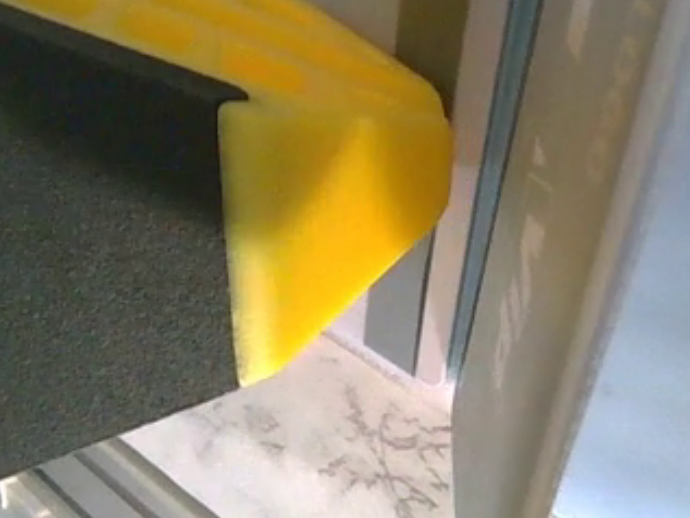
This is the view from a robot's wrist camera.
Operator: The point at <94, 503> nearer to the lens than the grey card @ <564, 153>?
Robot: nope
Operator: What is the depth value of the point at <29, 262>? No need to be exact.
Robot: Estimated at 0.09 m.
Operator: Work out how far the point at <249, 331> is from the camera's viewpoint. No need to be exact.
Robot: I'd estimate 0.10 m.
Operator: What is the distance between the camera and the point at <682, 390>? No need to be exact.
Robot: I'd estimate 0.11 m.
Operator: How far is the point at <523, 312> from where the picture was taken? No need to be exact.
Robot: 0.12 m or so.
Operator: Distance of the point at <432, 318> from the lens? No need to be exact.
Robot: 0.14 m.
Operator: Need depth of the point at <131, 397> from the camera. No need to be exact.
Robot: I'd estimate 0.10 m.
Operator: What is the Euclidean distance between the point at <29, 262> and the grey card @ <564, 153>? No need to be exact.
Robot: Around 0.06 m, point to point.
